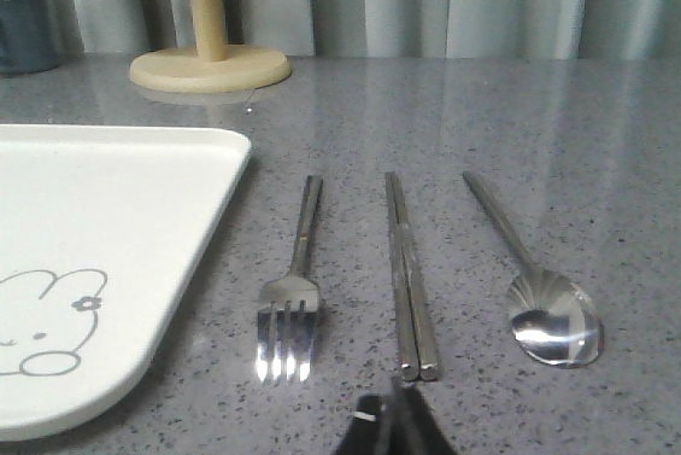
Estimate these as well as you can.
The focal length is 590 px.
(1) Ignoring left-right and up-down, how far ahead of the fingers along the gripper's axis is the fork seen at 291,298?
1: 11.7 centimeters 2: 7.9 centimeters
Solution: 1
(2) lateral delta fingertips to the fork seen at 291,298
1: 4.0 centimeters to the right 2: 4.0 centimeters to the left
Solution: 2
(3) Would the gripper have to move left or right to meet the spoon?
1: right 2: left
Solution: 1
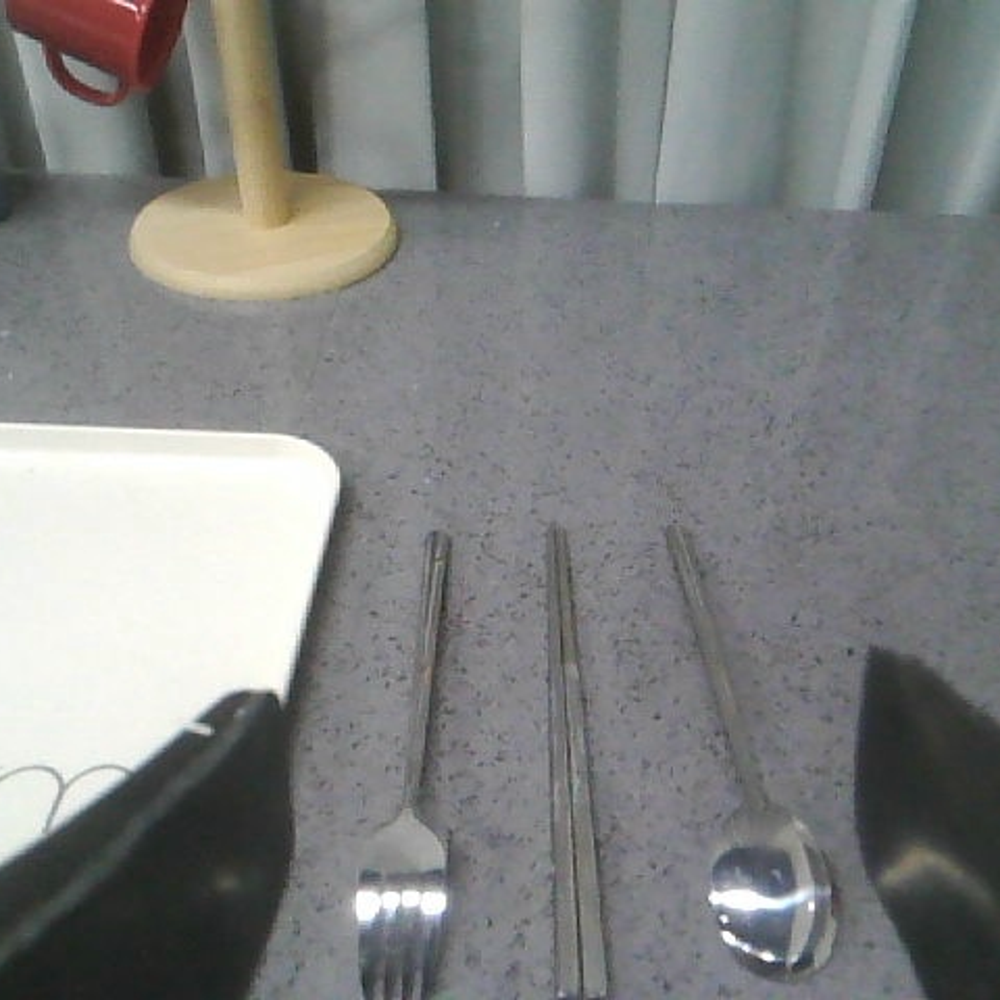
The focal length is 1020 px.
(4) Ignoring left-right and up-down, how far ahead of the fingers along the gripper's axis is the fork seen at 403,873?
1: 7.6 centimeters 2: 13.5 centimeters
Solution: 2
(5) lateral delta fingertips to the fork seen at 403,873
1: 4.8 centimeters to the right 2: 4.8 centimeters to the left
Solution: 2
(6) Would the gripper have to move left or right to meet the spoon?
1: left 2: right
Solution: 2
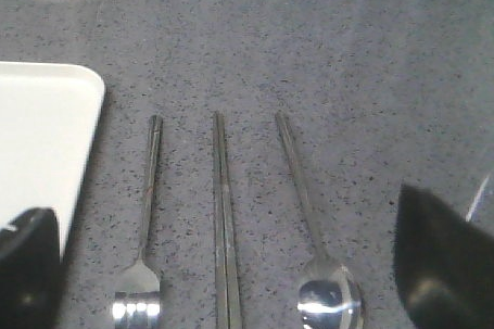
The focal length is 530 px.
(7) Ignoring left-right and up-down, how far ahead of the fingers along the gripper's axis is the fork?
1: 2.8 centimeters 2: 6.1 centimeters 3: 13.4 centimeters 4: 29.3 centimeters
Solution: 3
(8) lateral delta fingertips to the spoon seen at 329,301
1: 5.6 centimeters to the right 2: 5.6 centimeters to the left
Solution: 1
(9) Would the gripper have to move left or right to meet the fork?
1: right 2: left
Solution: 2
